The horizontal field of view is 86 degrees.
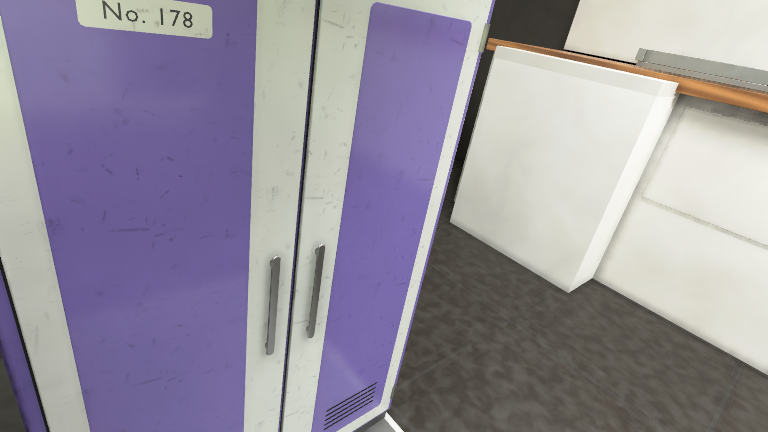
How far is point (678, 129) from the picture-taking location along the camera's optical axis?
59.53 inches

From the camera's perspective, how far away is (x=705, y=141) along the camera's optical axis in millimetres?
1459

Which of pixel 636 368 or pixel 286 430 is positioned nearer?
pixel 286 430

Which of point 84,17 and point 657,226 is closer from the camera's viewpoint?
point 84,17

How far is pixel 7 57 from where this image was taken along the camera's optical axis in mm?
241

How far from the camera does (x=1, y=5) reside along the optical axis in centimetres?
22.9

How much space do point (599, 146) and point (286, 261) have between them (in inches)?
55.98

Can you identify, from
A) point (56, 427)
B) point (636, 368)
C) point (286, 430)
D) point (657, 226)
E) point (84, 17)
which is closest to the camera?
point (84, 17)

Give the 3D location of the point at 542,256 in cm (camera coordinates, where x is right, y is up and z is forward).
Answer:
(67.5, -17.2, 176.3)

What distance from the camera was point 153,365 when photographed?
0.399m

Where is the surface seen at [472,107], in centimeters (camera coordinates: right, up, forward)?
(62.3, 76.4, 291.5)

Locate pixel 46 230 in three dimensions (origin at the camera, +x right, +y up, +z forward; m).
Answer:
(-0.238, -0.010, 0.292)

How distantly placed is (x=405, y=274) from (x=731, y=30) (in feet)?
6.808

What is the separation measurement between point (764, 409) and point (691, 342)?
287 mm

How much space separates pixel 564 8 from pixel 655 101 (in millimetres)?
1267

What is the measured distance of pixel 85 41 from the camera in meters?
0.259

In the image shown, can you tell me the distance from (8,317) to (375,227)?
34.9 centimetres

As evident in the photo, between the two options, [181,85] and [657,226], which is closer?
[181,85]

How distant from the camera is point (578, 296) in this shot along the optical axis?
1696mm

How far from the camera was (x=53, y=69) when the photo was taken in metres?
0.255

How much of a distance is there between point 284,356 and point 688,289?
1671 mm

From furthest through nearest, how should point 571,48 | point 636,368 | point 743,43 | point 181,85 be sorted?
1. point 571,48
2. point 743,43
3. point 636,368
4. point 181,85

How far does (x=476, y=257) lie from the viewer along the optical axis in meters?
1.840
